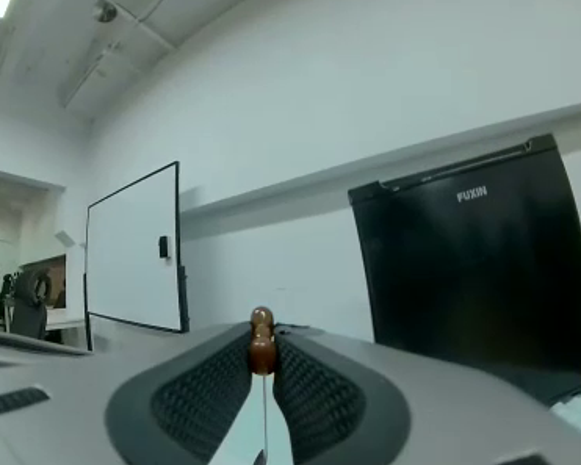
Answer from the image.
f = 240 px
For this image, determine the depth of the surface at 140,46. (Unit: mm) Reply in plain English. The camera sees the surface at 140,46 at a depth of 1462 millimetres.
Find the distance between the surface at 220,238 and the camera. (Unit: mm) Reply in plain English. In this image, the depth of the surface at 220,238 is roughly 1339 millimetres.
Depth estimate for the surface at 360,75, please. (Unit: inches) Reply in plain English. The surface at 360,75 is at a depth of 36.6 inches.
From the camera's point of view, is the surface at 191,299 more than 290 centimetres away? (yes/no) No.
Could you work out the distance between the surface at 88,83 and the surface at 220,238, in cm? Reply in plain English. The vector from the surface at 88,83 to the surface at 220,238 has a length of 232.7 centimetres.
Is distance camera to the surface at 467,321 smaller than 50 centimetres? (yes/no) Yes.
